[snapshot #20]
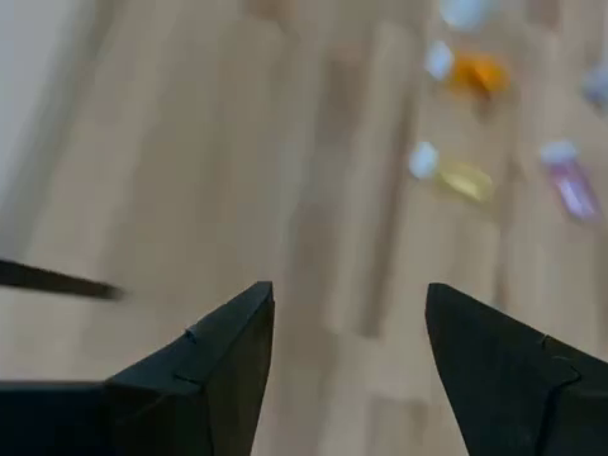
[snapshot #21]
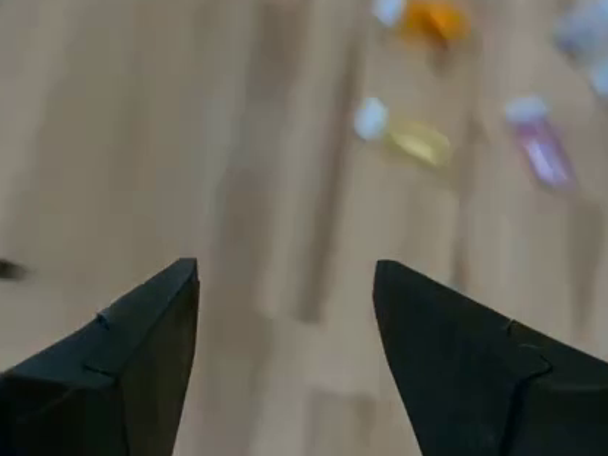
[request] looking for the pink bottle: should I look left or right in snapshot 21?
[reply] right
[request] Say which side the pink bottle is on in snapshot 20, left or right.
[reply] right
